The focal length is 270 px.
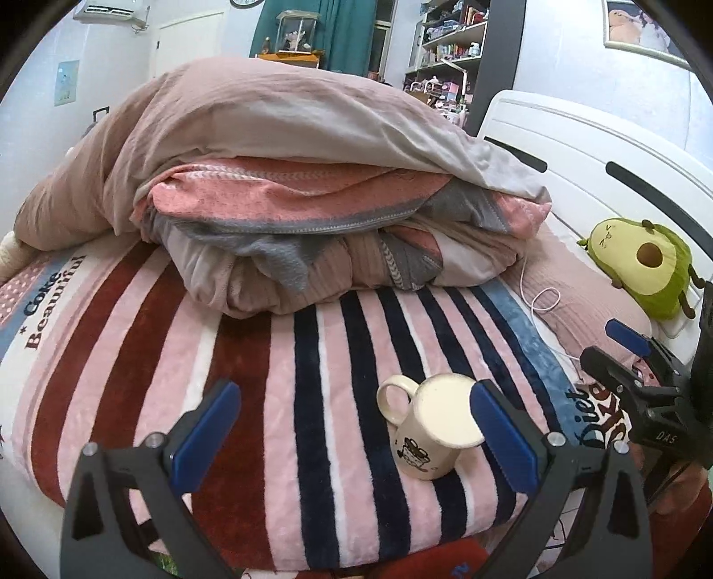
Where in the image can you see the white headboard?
(601, 147)

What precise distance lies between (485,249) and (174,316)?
53.9 cm

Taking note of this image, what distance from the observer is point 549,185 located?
0.830m

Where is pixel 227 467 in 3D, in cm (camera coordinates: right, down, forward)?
(-12.5, 16.3, 20.9)

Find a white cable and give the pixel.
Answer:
(543,303)

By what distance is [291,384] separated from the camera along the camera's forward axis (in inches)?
11.83

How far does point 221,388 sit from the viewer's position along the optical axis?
95mm

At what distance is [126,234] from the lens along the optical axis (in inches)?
17.17

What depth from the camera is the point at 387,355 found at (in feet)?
1.185

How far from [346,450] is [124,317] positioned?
1.237 ft

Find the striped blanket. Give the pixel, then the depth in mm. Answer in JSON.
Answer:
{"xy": [276, 379], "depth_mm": 302}

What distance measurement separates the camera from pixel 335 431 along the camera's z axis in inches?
10.44

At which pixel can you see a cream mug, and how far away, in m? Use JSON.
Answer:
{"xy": [430, 427], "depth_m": 0.199}

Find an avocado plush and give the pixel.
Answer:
(645, 263)

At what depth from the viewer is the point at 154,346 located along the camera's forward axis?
0.292 metres

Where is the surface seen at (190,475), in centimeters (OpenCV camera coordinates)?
(-5.1, 5.4, 6.0)

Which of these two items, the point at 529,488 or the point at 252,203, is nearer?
the point at 529,488

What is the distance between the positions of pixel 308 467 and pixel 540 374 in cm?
37.1

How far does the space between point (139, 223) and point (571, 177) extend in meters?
1.281

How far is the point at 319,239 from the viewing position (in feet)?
1.193

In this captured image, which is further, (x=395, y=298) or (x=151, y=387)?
(x=395, y=298)

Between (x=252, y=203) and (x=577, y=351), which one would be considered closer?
(x=252, y=203)
